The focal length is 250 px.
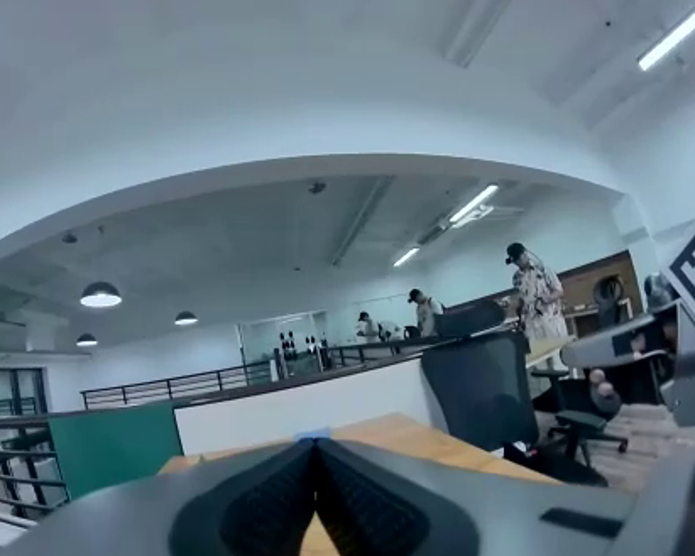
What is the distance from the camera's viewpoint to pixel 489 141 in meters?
1.837

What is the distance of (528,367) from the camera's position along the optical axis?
1.451m

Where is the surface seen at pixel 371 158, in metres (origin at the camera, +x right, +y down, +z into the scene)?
(0.154, -0.729, 1.511)

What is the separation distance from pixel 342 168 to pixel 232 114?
769 millimetres

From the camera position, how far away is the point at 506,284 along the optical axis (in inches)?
180.88

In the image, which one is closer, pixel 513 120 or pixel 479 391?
pixel 479 391

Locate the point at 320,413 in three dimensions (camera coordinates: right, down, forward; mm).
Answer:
(-101, 560, 957)

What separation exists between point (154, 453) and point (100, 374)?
15.602 ft

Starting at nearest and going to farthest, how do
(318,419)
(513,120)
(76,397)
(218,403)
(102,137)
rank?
1. (218,403)
2. (318,419)
3. (102,137)
4. (513,120)
5. (76,397)

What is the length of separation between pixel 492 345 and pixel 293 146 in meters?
1.482

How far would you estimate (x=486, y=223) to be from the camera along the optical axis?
16.782 ft

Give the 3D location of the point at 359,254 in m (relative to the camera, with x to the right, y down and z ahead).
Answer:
(0.245, -0.485, 5.238)

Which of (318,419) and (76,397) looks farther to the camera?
(76,397)

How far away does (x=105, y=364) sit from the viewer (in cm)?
336.8

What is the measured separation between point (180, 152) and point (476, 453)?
186.8 cm

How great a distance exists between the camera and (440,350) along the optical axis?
44.94 inches

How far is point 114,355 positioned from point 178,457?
4681 mm

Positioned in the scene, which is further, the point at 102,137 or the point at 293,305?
the point at 293,305

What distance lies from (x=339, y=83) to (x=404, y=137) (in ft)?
2.074

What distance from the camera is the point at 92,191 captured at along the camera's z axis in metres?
1.006

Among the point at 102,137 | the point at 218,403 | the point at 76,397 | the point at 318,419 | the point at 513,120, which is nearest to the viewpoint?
the point at 218,403

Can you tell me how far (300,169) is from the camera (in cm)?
144.5

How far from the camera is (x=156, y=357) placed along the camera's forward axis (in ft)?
12.148
